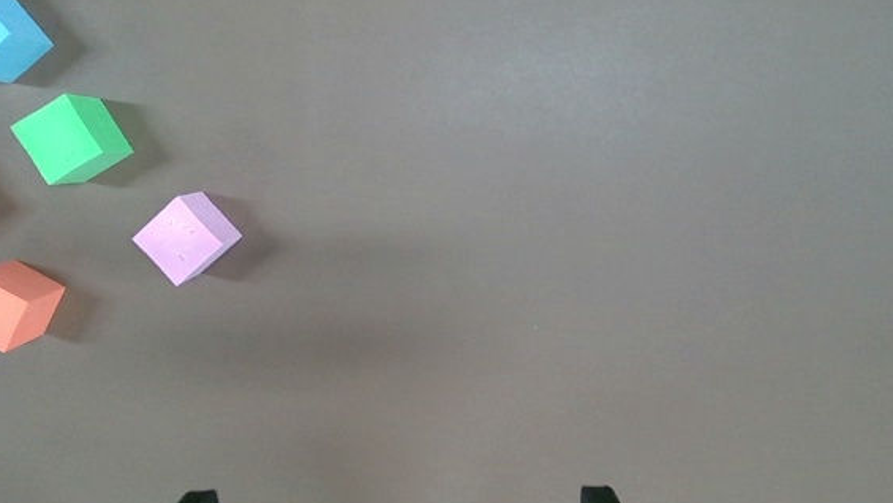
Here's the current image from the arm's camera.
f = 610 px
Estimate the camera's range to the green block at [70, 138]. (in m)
roughly 0.545 metres
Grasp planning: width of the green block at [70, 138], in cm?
roughly 7.9 centimetres
